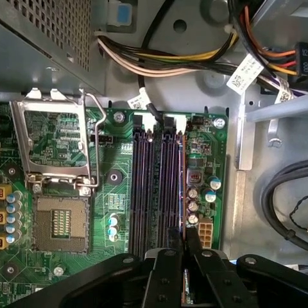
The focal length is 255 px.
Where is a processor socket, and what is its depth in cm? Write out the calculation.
Pixel: (63, 221)
Opposite edges: (60, 250), (62, 196)
Apparent span = sqrt((62 - 60)^2 + (250 - 196)^2) = 54 px
Actual span ≈ 4.1 cm
Distance = focal length * actual span / apparent span = 255 * 4.1 / 54 = 19.4 cm
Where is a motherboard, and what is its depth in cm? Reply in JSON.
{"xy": [56, 155], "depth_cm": 18.4}
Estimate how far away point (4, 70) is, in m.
0.122
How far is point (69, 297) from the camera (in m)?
0.077
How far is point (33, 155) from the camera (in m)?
0.184
